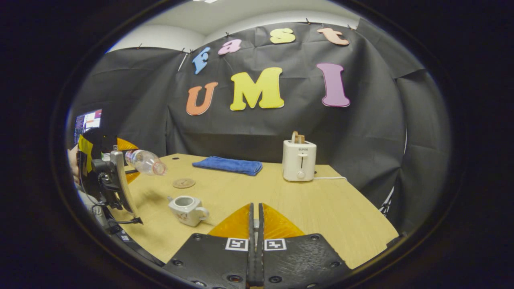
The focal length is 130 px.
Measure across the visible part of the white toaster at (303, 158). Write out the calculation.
Physical size ≈ 12.8 cm
Endpoints: (282, 157), (315, 160)
Size in the image = sqrt((315 - 282)^2 + (160 - 157)^2) = 33 px
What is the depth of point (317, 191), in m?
0.38
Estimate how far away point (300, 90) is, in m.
0.61
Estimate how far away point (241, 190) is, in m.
0.41
